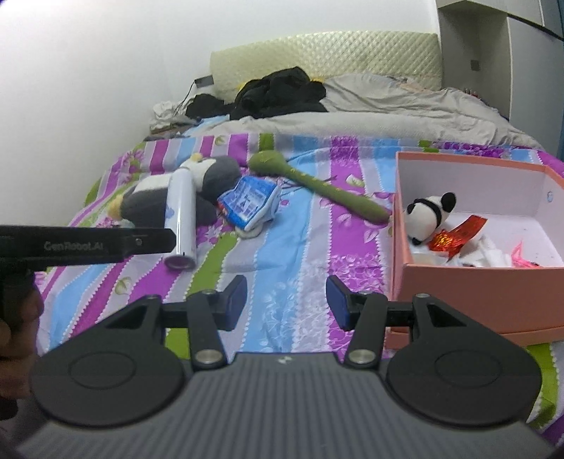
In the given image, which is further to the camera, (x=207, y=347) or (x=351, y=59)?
(x=351, y=59)

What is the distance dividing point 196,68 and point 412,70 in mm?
1773

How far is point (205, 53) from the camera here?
1832 millimetres

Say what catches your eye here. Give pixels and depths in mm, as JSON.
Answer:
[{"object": "bed", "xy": [282, 247], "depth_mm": 425}, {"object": "panda", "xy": [428, 216], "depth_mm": 367}, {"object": "blue pack", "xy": [248, 202], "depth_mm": 499}]

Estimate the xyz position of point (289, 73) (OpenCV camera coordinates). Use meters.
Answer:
(0.018, -0.687, 1.099)

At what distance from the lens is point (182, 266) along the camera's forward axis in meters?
0.425

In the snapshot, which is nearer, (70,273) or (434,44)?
(70,273)

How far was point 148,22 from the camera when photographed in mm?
1507

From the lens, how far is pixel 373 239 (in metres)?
0.416

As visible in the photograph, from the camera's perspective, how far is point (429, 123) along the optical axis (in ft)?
2.280

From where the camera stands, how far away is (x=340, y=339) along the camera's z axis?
26.4cm

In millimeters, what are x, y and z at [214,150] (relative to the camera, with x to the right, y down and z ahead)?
(-226, -221, 799)

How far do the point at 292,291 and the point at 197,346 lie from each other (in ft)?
0.937

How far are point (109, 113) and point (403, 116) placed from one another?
167.2 cm

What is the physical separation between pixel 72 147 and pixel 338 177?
1.423 m

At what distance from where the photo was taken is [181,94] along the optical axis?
2.041 meters

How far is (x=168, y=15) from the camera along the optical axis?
161.9 cm

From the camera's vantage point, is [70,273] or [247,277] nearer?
[247,277]
